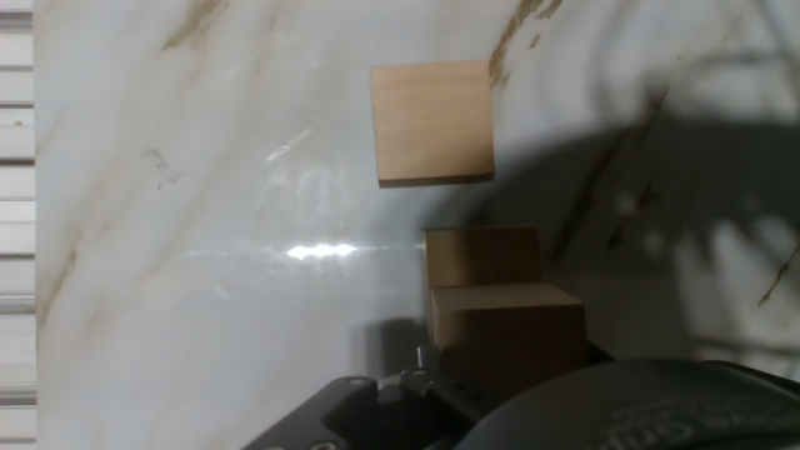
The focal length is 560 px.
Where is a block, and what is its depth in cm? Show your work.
Position in the image: (431, 98)
Opposite edges: (429, 64), (436, 183)
Size in the image = √((436 - 429)² + (183 - 64)²) = 119 px
Physical size ≈ 5.0 cm
Depth = focal length · physical size / size in the image = 560 · 5.0 / 119 = 23.5 cm
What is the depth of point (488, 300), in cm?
18.9
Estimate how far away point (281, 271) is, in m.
0.282
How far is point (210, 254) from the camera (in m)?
0.280
